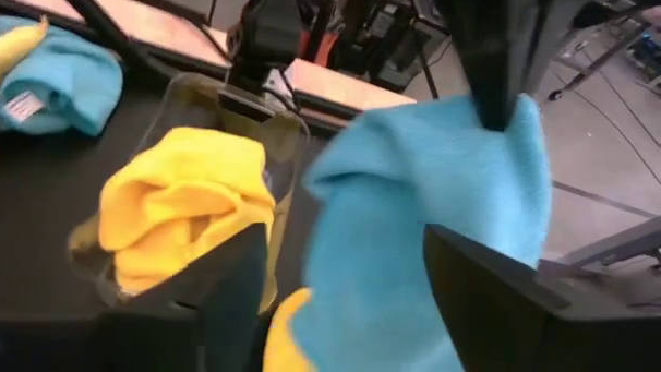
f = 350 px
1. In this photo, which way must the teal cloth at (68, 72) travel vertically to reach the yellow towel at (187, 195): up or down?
down
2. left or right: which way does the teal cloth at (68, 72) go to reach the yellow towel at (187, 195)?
right
